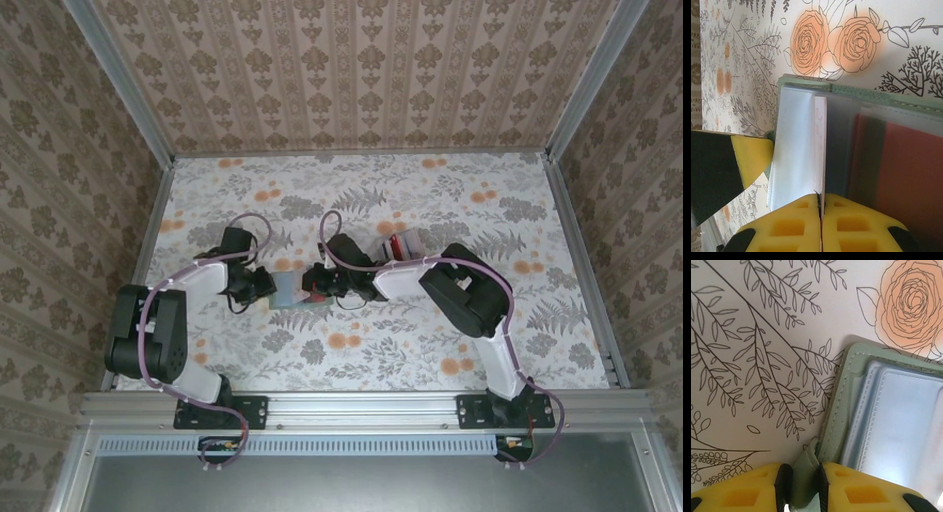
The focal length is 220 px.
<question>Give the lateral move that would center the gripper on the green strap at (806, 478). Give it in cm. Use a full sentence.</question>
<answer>The left/right displacement of the green strap at (806, 478) relative to the tool tip is 0.2 centimetres right.</answer>
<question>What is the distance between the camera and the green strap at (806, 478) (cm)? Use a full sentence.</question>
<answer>The green strap at (806, 478) lies at roughly 9.0 centimetres from the camera.</answer>
